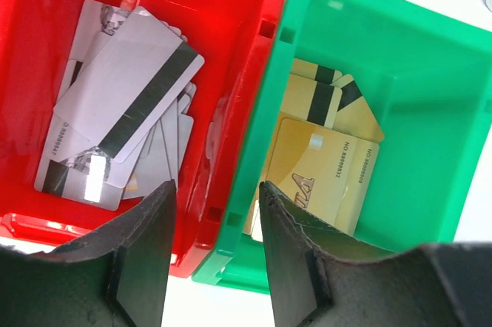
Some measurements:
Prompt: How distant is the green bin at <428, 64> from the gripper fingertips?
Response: 15.4 cm

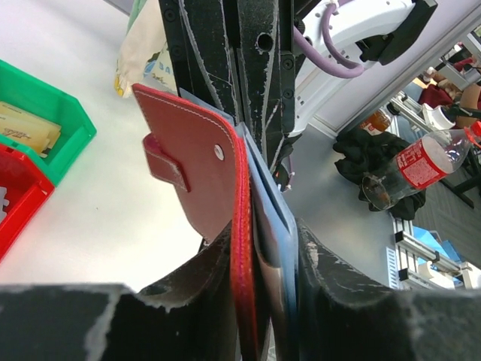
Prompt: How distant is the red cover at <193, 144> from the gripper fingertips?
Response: 4.8 cm

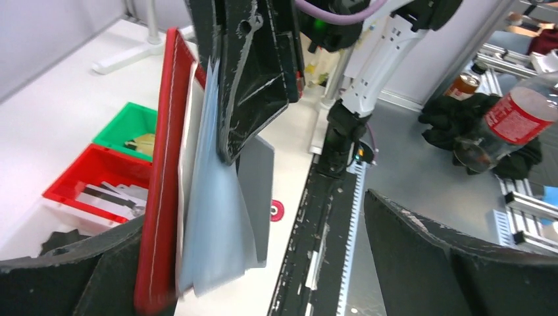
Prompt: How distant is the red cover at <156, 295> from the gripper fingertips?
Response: 7.2 cm

